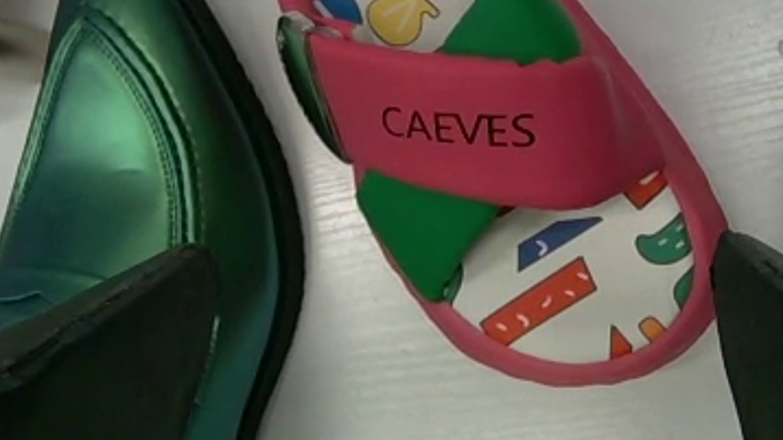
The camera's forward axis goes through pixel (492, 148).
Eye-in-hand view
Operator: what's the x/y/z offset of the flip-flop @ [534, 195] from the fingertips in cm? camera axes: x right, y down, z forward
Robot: (1.7, -0.6, 9.2)
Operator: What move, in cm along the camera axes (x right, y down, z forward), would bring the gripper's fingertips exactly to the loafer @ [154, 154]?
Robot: (-11.5, -1.7, 15.8)
